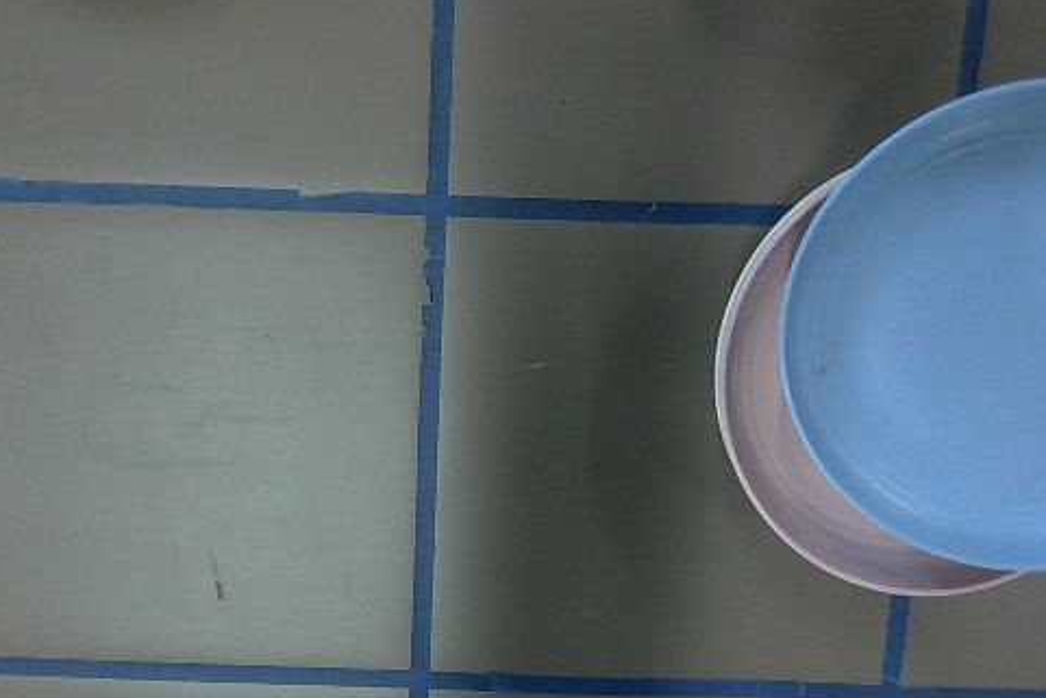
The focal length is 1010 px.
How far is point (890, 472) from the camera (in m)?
0.478
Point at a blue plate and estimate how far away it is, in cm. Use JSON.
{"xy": [962, 303], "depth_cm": 46.7}
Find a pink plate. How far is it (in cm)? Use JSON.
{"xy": [788, 492], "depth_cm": 49.1}
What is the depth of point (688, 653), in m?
0.520
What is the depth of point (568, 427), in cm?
49.8
